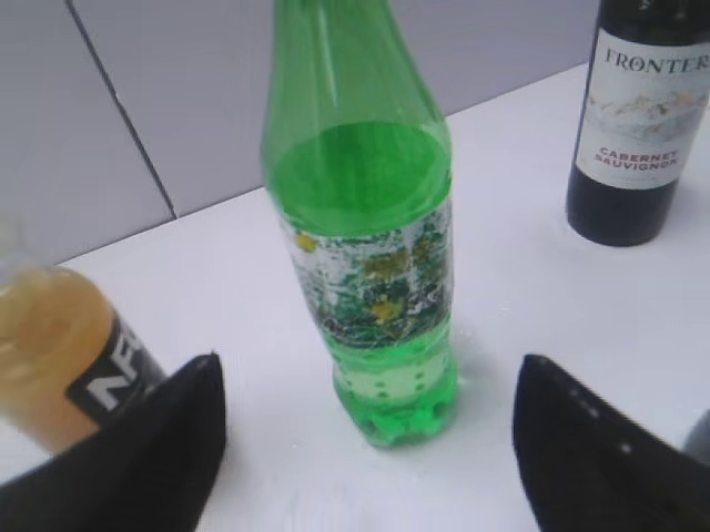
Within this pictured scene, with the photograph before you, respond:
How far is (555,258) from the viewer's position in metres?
0.319

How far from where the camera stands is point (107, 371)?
8.06 inches

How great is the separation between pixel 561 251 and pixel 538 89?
0.606 feet

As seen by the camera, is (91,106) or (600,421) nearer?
(600,421)

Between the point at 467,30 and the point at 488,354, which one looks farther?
the point at 467,30

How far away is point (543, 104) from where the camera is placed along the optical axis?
43.3 centimetres

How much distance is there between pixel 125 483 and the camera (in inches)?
2.91

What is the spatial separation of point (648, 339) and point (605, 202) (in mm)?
83

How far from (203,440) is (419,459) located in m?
0.157

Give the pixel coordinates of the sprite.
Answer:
(366, 245)

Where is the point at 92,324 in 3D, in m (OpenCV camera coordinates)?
(-0.096, 0.027, 0.198)

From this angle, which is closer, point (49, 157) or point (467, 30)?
point (49, 157)

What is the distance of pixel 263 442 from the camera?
0.828 ft

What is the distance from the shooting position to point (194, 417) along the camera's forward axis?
3.94 inches

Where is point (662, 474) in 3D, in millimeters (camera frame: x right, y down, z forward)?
(41, 30, 74)

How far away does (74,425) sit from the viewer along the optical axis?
199 mm

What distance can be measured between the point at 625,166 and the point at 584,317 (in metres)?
0.087

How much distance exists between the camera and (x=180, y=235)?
362 mm
